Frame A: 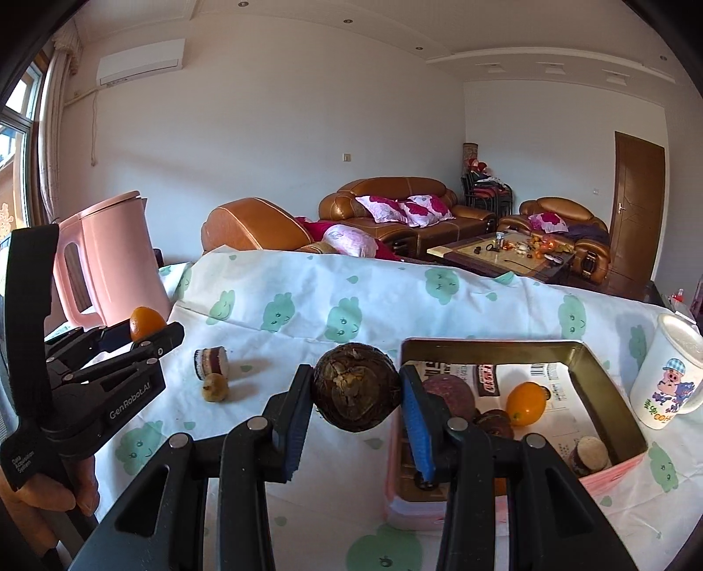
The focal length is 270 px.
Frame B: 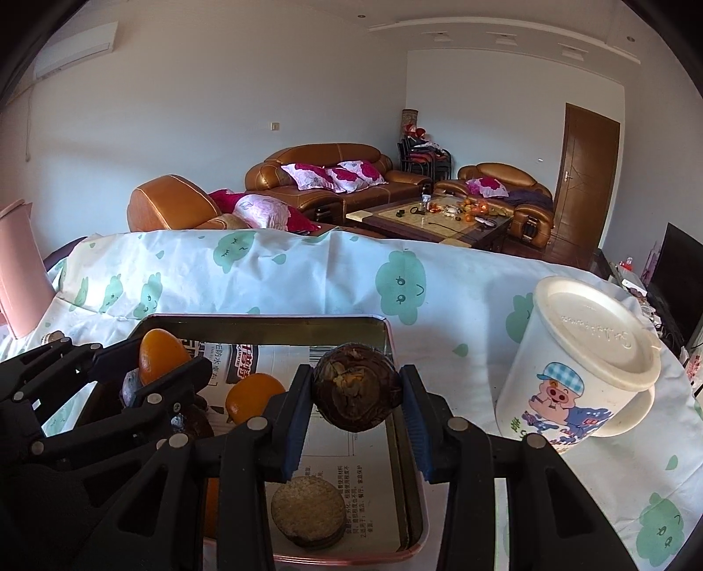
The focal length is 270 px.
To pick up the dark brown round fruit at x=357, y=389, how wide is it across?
From the image, the width of the dark brown round fruit at x=357, y=389 is estimated at 3.6 cm.
